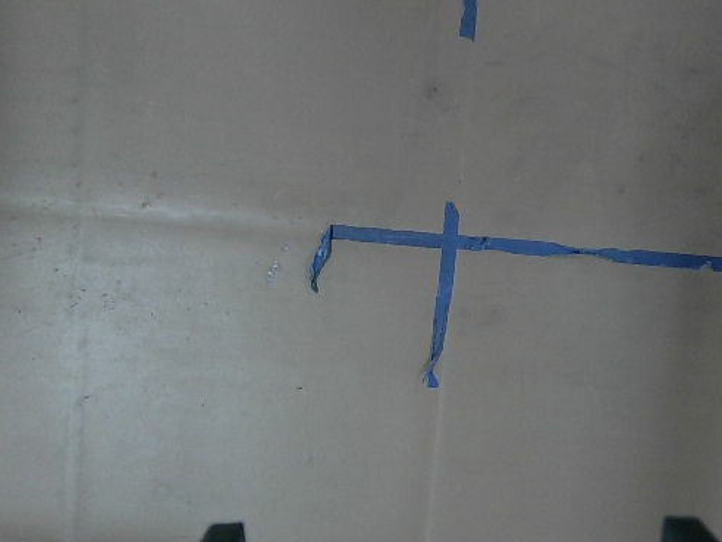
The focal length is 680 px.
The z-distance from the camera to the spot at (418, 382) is 18.7 inches.
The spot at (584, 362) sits 18.4 inches from the camera.
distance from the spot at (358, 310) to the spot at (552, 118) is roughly 7.3 inches
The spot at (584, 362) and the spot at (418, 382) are 4.6 inches apart.
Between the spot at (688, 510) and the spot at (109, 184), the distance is 18.3 inches.
